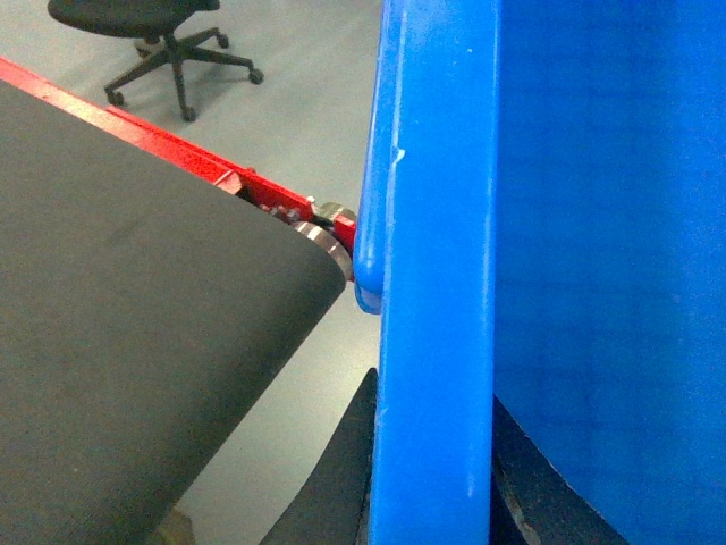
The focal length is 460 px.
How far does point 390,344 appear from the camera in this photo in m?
0.063

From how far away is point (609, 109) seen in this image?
0.227m

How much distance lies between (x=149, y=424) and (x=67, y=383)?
3.03 inches

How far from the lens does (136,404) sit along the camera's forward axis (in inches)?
13.61

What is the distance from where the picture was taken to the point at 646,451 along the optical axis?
0.200 m

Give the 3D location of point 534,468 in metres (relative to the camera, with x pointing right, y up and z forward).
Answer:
(0.025, -0.029, 0.071)

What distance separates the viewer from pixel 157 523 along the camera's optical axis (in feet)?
1.034

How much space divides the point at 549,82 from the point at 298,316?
0.878 feet

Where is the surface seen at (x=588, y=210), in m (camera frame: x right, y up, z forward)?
(0.103, 0.035, 0.219)

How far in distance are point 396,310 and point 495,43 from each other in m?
0.044

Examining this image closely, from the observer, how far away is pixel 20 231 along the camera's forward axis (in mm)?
451

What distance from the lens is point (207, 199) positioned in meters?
0.469

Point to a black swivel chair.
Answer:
(134, 14)

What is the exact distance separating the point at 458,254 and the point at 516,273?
167mm

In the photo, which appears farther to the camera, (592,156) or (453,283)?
(592,156)

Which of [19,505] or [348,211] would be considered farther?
[348,211]

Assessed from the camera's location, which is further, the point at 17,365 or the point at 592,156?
the point at 17,365

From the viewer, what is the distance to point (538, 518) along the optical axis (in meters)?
0.066
